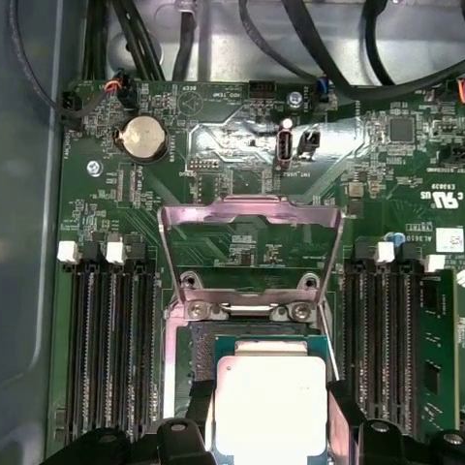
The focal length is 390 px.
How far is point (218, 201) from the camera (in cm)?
17.3
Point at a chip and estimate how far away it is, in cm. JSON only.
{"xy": [401, 126], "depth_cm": 18.5}
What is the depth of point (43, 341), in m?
0.17
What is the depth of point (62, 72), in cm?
18.2
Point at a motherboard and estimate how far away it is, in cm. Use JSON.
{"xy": [442, 285], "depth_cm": 15.4}
